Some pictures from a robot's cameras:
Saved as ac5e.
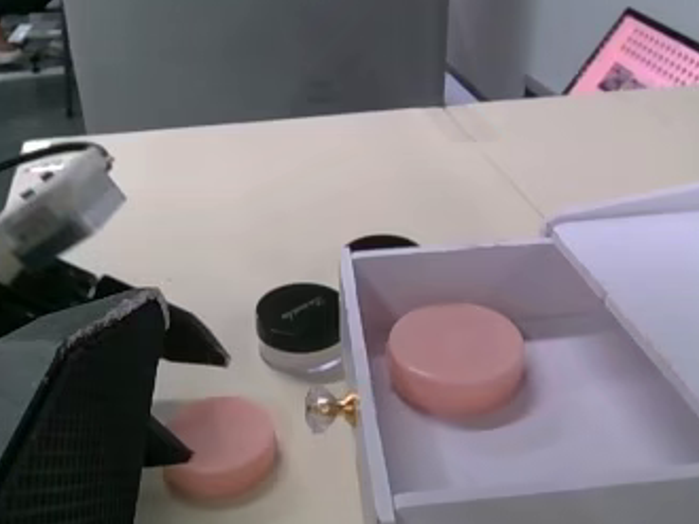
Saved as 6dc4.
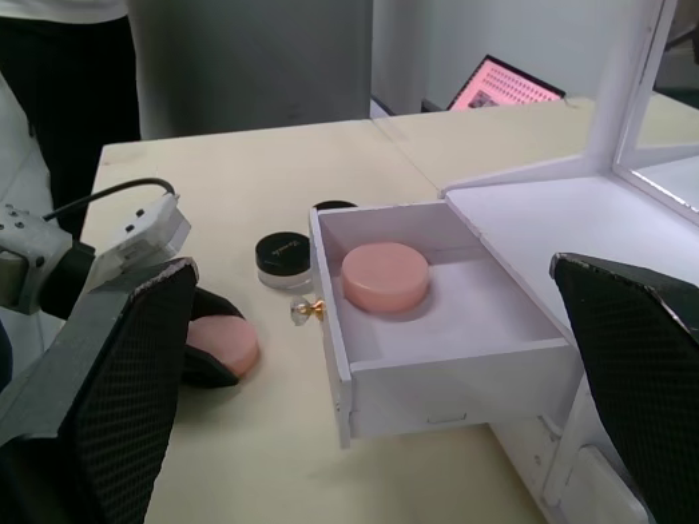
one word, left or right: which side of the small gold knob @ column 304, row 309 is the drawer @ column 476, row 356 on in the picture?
Right
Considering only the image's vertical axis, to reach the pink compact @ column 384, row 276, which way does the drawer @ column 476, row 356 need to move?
Up
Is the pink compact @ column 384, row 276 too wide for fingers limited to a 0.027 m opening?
Yep
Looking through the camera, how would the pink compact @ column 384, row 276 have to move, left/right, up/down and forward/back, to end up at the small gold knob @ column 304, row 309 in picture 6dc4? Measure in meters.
Left by 0.045 m / down by 0.015 m / back by 0.030 m
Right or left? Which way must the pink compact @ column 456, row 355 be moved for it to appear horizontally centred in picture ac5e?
Left
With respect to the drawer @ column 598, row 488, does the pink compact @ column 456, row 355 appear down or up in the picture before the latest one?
Up
